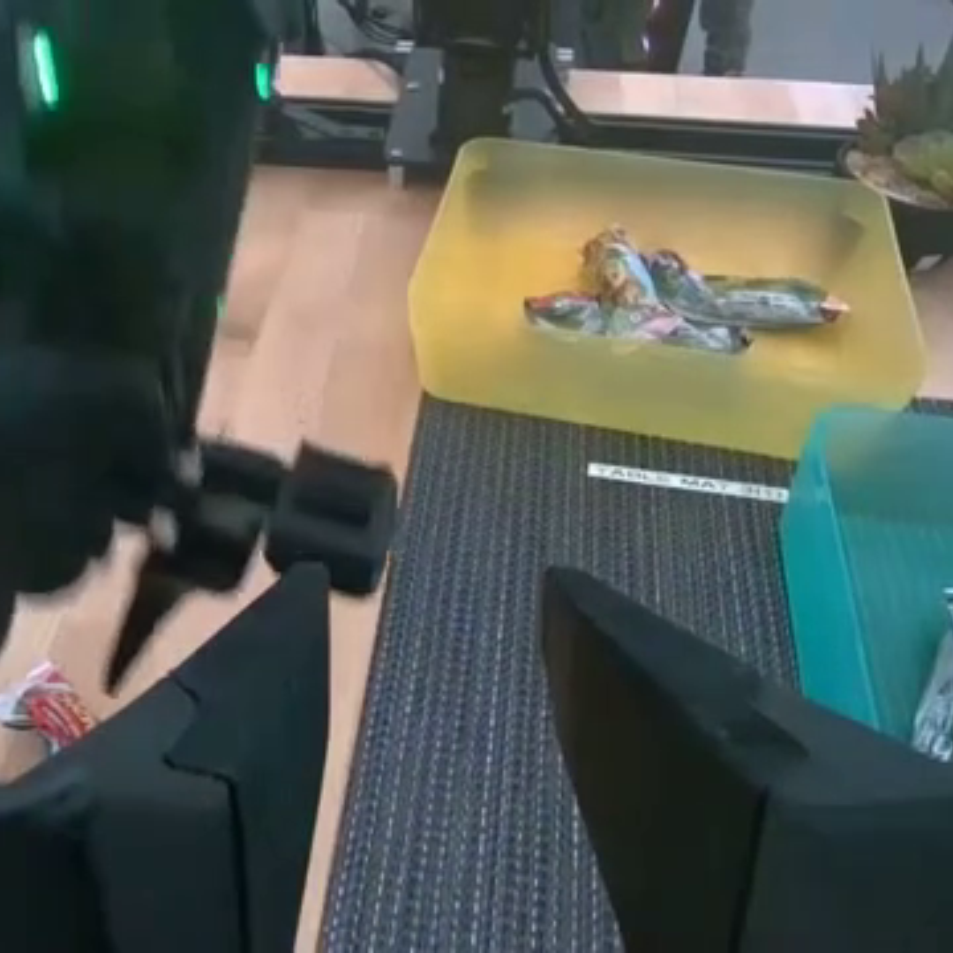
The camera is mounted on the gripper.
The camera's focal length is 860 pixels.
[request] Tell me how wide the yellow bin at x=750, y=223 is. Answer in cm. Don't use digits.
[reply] Twenty-six centimetres
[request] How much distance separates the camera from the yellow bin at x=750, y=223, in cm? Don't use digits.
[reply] Fifty-five centimetres
